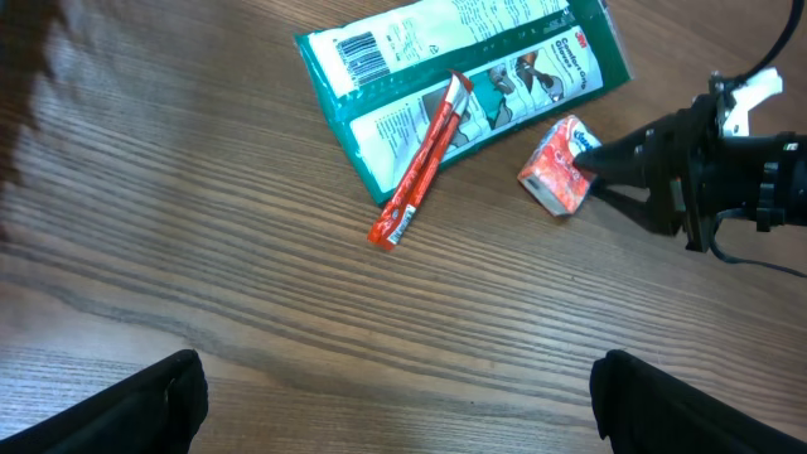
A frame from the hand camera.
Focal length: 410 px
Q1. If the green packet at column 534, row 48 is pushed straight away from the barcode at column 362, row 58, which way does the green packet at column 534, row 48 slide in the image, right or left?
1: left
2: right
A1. 2

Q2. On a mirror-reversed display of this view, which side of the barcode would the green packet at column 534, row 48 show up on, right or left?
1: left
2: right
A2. 1

